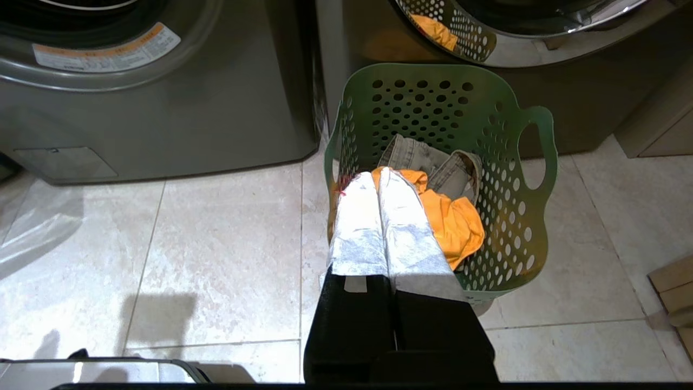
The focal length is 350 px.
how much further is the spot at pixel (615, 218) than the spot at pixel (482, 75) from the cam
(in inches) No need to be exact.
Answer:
About 7 in.
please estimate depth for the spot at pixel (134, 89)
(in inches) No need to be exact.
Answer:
About 24 in.
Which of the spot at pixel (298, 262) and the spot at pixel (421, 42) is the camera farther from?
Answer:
The spot at pixel (298, 262).
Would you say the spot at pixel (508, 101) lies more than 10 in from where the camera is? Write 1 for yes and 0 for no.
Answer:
1
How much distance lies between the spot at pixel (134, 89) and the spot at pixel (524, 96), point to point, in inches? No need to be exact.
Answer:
About 28 in.
